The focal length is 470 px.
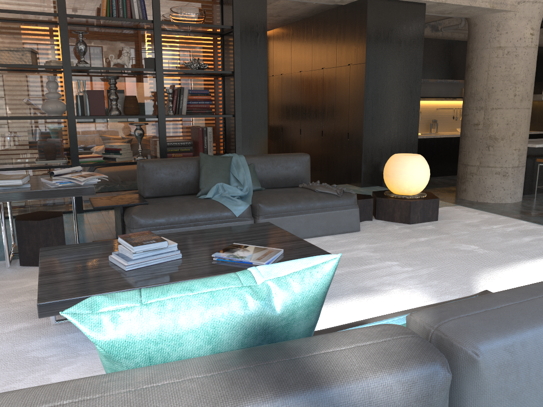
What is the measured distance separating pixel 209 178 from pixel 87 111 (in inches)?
87.1

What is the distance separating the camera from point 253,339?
92cm

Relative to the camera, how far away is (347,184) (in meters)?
7.00

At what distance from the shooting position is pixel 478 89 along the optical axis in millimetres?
7742

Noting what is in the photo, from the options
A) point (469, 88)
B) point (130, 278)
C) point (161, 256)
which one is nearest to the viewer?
point (130, 278)

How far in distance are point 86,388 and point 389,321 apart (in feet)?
2.50

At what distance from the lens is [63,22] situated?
475cm

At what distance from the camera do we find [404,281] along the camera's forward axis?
3089mm

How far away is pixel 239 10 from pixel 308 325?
5.17 m

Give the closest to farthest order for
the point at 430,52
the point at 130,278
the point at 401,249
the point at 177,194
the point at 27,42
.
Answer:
the point at 130,278 → the point at 401,249 → the point at 177,194 → the point at 27,42 → the point at 430,52

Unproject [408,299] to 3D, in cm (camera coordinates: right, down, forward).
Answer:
(82, 57, 281)

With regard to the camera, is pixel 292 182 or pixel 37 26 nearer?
pixel 292 182

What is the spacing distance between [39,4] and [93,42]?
64 centimetres

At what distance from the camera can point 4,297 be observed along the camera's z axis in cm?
286

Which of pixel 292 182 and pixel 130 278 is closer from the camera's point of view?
pixel 130 278

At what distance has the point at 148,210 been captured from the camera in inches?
141

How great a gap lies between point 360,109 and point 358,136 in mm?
386

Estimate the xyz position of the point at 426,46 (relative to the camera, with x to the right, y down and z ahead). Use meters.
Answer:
(3.30, -3.35, 10.02)

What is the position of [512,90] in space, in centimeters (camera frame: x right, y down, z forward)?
(385, -180, 751)

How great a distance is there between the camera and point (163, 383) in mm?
777

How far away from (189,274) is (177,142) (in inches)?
143

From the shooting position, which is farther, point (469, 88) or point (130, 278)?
point (469, 88)

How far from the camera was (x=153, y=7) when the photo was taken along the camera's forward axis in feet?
16.7
